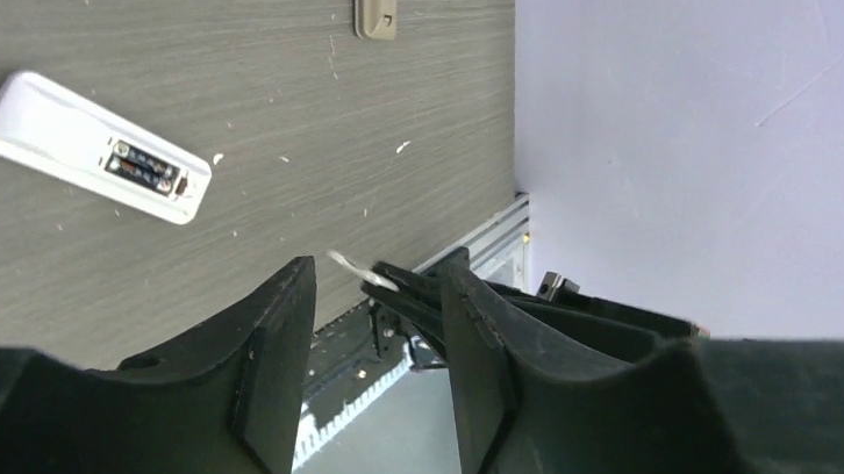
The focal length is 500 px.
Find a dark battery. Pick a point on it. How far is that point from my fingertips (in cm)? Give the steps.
Where the fingertips would meet: pixel (374, 265), depth ≈ 14.9 cm
Dark battery: pixel (136, 166), depth ≈ 31.8 cm
Ahead = object depth − fingertip depth = 31.8 − 14.9 = 16.9 cm
Right of the fingertips ≈ -15.5 cm
Down from the fingertips ≈ -4.2 cm
Distance = √(ahead² + right² + down²) = √(16.9² + (-15.5)² + (-4.2)²) = 23.3 cm
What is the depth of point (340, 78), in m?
0.470
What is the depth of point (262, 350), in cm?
8.3
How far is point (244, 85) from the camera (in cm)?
39.3
